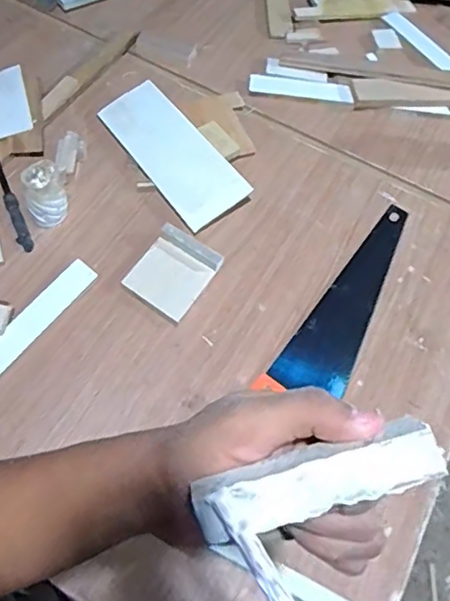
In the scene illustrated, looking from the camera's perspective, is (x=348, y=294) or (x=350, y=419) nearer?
(x=350, y=419)

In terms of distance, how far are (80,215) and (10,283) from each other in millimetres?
165

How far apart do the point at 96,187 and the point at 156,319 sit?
27.1 centimetres

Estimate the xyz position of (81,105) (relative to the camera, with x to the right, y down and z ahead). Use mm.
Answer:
(-275, -375, 995)

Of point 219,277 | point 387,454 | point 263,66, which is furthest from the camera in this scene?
point 263,66

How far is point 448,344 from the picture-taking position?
2.919 ft

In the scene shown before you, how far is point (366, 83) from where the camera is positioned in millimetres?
1095

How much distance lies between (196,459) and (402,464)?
0.282 feet

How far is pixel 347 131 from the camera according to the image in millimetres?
1048

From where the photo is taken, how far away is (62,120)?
0.972 m

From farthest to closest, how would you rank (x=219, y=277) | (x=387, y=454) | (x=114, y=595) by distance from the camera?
(x=219, y=277) > (x=114, y=595) > (x=387, y=454)

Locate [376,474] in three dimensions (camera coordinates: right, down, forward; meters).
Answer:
(0.057, 0.065, 0.255)

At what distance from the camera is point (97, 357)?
81.6 cm

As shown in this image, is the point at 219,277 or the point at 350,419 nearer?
the point at 350,419

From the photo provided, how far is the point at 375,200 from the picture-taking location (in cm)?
99.4

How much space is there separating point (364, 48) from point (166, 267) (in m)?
0.683

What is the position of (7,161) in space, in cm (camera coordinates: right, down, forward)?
(-38.6, -24.8, 92.3)

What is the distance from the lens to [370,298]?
2.984 feet

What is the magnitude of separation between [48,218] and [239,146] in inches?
14.18

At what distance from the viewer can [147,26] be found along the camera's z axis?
1100 millimetres

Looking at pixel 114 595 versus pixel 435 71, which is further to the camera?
pixel 435 71

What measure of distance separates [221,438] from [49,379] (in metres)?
0.581

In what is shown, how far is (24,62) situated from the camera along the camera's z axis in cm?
103.9
